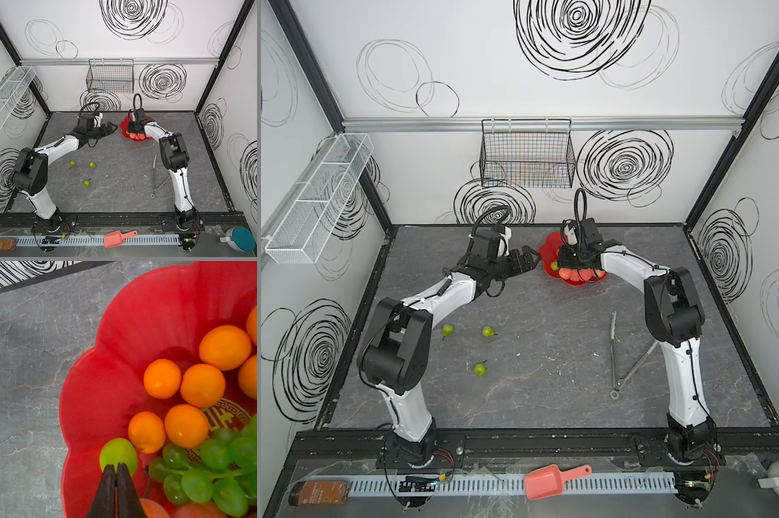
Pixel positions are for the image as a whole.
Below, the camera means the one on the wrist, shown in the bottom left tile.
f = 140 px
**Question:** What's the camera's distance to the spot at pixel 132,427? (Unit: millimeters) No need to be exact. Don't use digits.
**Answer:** one hundred twenty-eight millimetres

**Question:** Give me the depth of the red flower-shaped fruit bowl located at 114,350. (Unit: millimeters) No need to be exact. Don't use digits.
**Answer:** one hundred thirty-two millimetres

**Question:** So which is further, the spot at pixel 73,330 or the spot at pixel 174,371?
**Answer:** the spot at pixel 73,330

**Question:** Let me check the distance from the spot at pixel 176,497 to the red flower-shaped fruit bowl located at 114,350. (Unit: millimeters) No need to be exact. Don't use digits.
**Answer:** one hundred twenty millimetres

